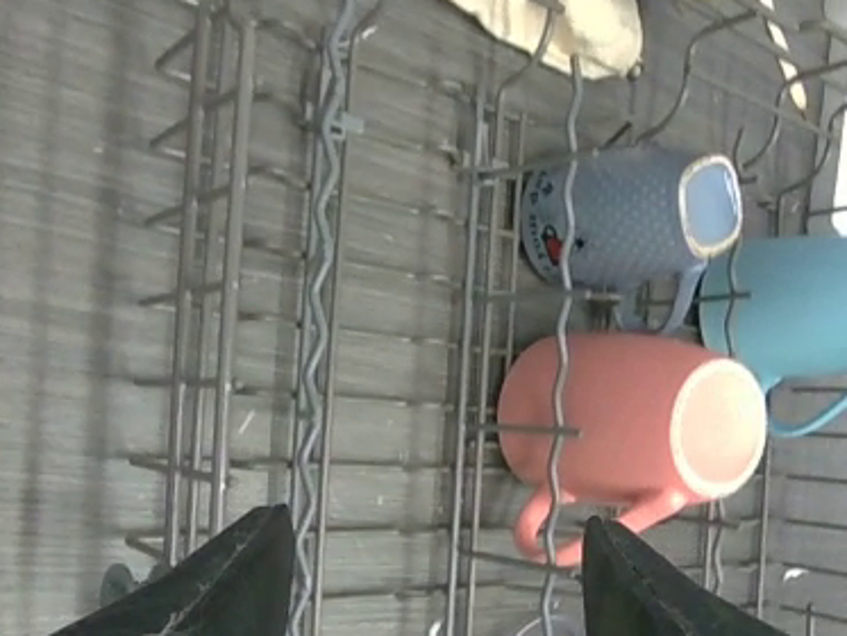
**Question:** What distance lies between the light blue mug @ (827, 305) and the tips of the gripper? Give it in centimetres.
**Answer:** 38 centimetres

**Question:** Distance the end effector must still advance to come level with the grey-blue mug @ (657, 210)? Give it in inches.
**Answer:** 9 inches

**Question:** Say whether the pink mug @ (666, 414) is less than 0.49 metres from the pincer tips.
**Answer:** yes

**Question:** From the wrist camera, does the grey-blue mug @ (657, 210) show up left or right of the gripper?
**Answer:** right

